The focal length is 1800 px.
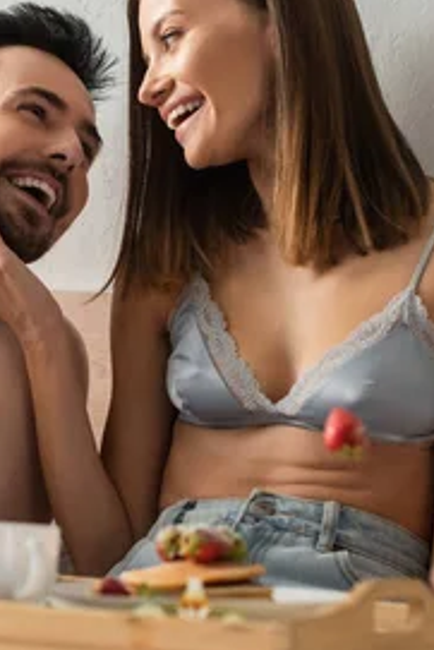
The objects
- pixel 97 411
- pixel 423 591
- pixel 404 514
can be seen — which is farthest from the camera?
pixel 97 411

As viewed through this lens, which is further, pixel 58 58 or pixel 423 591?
pixel 58 58

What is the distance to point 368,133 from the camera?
1.98m

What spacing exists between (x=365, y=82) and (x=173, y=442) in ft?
1.50

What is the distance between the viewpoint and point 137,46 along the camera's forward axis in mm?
2094

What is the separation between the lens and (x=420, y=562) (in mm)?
1821

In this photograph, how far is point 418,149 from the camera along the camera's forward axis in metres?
2.20

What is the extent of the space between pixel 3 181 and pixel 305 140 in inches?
14.4

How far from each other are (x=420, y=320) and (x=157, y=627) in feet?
2.27

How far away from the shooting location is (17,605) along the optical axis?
1.27 metres

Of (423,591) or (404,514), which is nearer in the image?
(423,591)

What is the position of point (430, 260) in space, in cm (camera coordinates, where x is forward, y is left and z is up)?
(187, -22, 7)

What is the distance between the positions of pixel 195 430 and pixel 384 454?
9.2 inches

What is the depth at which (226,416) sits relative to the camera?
6.28 feet

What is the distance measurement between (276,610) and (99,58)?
1085 mm

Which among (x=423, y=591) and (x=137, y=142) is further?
(x=137, y=142)

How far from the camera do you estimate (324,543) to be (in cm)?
177

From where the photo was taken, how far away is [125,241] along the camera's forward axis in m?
2.10

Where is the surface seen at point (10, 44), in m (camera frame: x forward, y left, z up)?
(2.16, 0.25, 0.34)

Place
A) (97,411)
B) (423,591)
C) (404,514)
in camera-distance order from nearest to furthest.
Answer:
(423,591) → (404,514) → (97,411)

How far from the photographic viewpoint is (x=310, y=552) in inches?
68.8

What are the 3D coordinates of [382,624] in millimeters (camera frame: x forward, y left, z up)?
(1393, -126, -228)

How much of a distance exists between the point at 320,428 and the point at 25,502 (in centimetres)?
40
